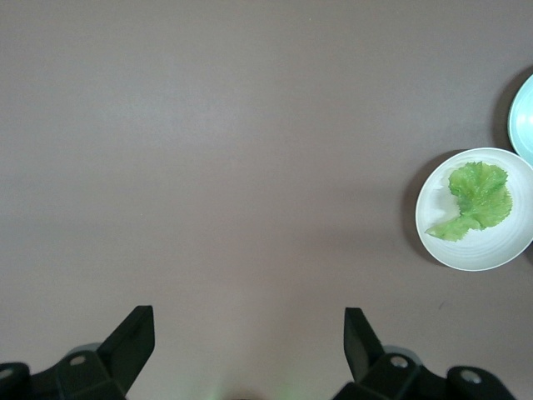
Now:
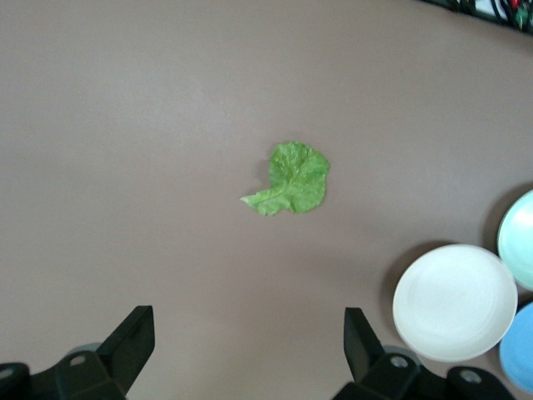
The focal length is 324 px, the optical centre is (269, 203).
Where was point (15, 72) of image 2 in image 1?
out of view
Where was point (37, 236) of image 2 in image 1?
[60, 248]
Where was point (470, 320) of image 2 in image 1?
[501, 223]
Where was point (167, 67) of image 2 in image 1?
[135, 50]
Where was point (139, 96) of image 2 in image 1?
[116, 87]
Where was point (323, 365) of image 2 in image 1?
[363, 305]
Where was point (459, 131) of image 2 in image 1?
[442, 32]
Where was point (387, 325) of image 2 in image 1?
[417, 250]
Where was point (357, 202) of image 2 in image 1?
[355, 133]
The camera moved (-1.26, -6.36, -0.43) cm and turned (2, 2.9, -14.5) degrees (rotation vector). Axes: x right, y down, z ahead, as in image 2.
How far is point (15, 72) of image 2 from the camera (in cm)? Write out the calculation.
Same point in image 1: out of view, so can't triangulate
Estimated depth ≈ 58.7 cm
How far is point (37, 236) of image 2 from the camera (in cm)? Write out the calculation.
Same point in image 1: (60, 248)
Lens distortion: small
Corrected for the turn = (60, 248) rotated by (-2, -2.9, 14.5) degrees = (29, 203)
Shift in y = 203 - 236 = -33 px
Pixels from centre = 203 - 203 = 0 px
Depth = (focal length * move down - pixels from centre * move ahead) / shift = (324 * (-6.36) - 0 * (-0.43)) / (-33) = (-2060.64 - 0) / (-33) = -2060.64 / (-33) = 62.4 cm
